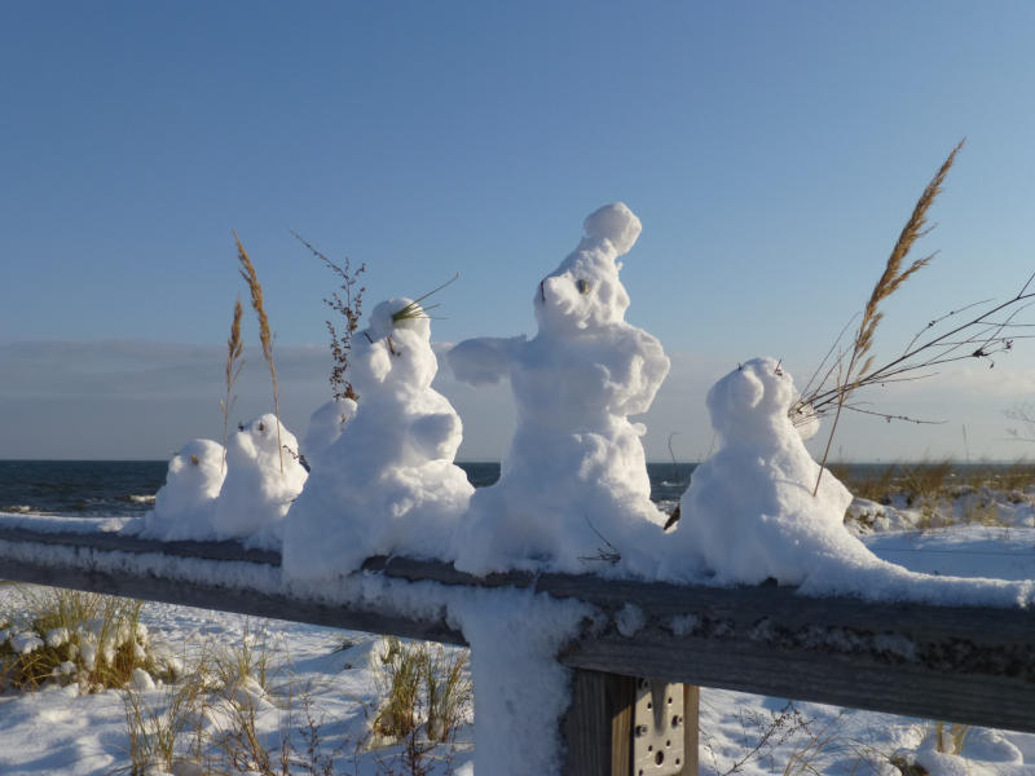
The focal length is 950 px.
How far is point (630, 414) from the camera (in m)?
0.877
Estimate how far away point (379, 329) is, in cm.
102.0
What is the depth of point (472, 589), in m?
0.791
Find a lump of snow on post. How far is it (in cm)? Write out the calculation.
Pixel: (572, 423)
Edge pixels: (554, 568), (600, 208)
Size in pixels = sqrt((600 - 554)^2 + (568 - 208)^2) = 363 px
Real size: about 32.0 cm
Distance = focal length * real size / size in pixels = 950 * 32.0 / 363 = 83.7 cm
